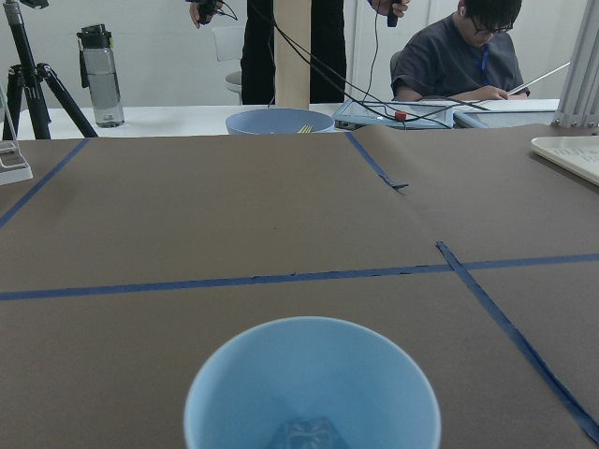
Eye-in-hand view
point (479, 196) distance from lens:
19 inches
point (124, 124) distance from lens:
43 inches
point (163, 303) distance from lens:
12 inches
